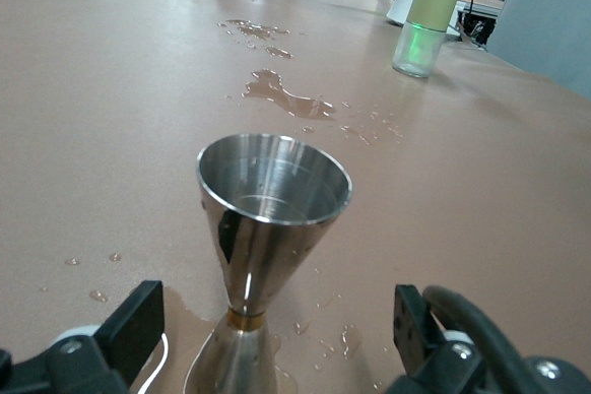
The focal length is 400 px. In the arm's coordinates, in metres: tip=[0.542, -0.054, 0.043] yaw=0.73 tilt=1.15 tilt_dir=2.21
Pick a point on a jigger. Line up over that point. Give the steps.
Jigger: pixel (274, 191)
Where the gripper would land: (278, 303)
Gap right in the picture ~ -0.010 m
Gap up in the picture ~ 0.007 m
Picture right, in the arm's axes = (cos(yaw), sin(yaw)) = (cos(0.73), sin(0.73)) = (0.745, 0.667)
Picture up, in the arm's axes = (-sin(yaw), cos(yaw)) = (-0.667, 0.745)
Move = gap right * picture right + gap up * picture up = -0.010 * (0.745, 0.667) + 0.007 * (-0.667, 0.745) = (-0.012, -0.001) m
Target = tip + move = (0.542, -0.054) + (-0.012, -0.001) = (0.530, -0.055) m
Length of the move = sqrt((-0.012)**2 + (-0.001)**2) = 0.012 m
Lined up before moving (within 0.02 m)? 0.012 < 0.02, so yes
